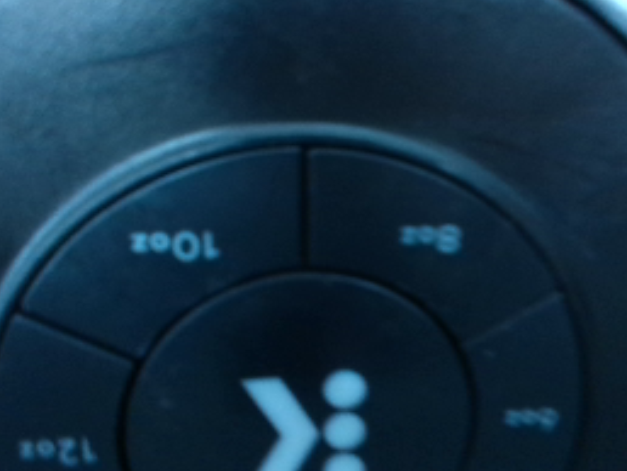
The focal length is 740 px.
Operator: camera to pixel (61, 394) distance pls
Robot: 7.9 centimeters
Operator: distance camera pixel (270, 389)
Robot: 8.1 centimeters
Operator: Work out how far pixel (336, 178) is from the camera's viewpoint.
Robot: 7.5 centimeters
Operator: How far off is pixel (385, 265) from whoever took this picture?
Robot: 7.8 centimeters
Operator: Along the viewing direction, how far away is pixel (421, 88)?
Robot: 7.3 centimeters
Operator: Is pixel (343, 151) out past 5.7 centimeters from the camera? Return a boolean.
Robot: true
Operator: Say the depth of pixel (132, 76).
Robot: 7.0 centimeters
